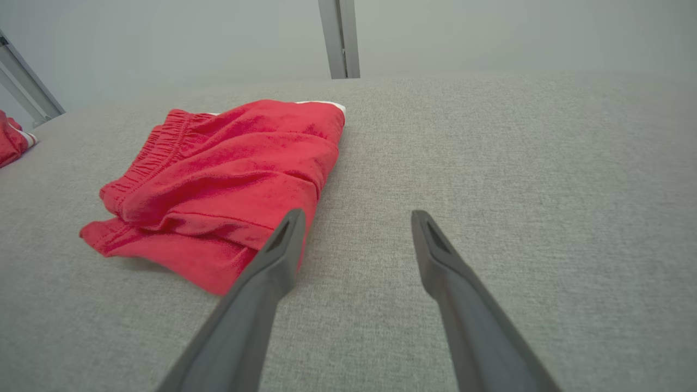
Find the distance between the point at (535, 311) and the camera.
I'd say 13.3 centimetres.
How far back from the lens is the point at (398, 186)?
Somewhere near 20.0 centimetres.
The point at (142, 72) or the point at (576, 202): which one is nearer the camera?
The point at (576, 202), I think.
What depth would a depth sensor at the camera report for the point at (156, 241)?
Its depth is about 16.2 centimetres.
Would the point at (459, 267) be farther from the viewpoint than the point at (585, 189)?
No.
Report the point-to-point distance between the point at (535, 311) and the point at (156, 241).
I get 21.5 centimetres.
